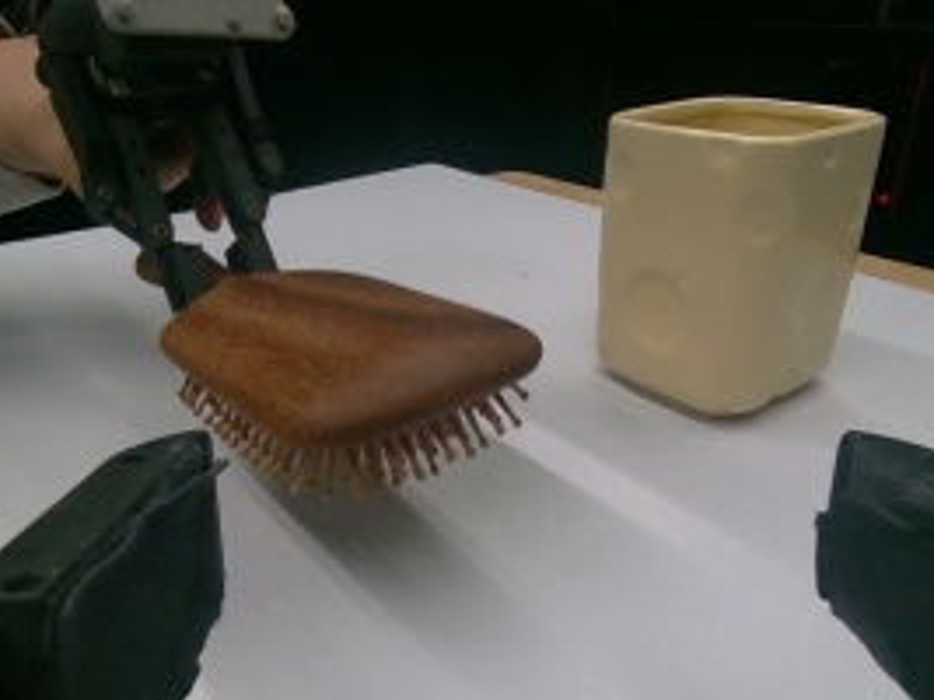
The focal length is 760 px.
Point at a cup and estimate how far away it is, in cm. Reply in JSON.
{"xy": [736, 246], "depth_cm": 26.6}
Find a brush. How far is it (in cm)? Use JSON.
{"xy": [355, 369], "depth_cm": 20.5}
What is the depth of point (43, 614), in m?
0.060
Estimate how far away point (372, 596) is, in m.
0.230
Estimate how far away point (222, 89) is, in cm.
30.1
